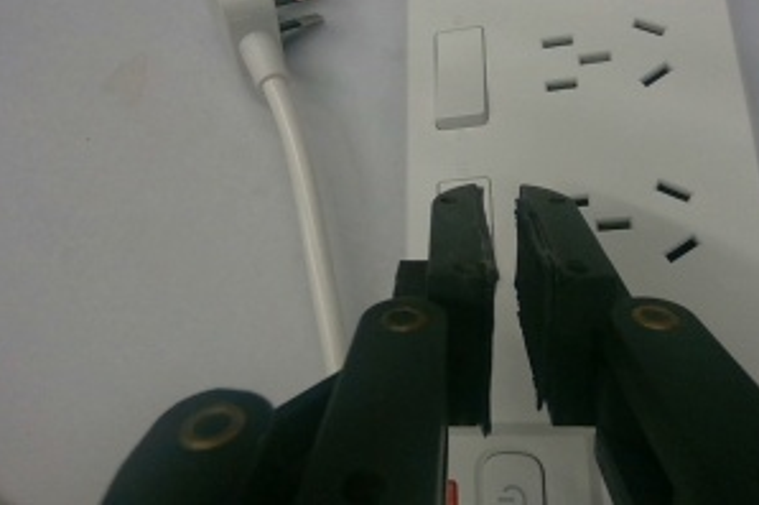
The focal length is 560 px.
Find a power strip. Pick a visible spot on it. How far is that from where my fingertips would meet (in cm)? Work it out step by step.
Where the fingertips would meet: pixel (493, 230), depth ≈ 11.2 cm
Power strip: pixel (579, 98), depth ≈ 14.1 cm
Ahead = object depth − fingertip depth = 14.1 − 11.2 = 2.9 cm
Right of the fingertips ≈ 2.4 cm
Down from the fingertips ≈ -3.2 cm
Total distance = √(ahead² + right² + down²) = √(2.9² + 2.4² + (-3.2)²) = 4.9 cm
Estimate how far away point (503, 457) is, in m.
0.121
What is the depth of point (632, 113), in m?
0.137
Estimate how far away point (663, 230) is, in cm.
12.7
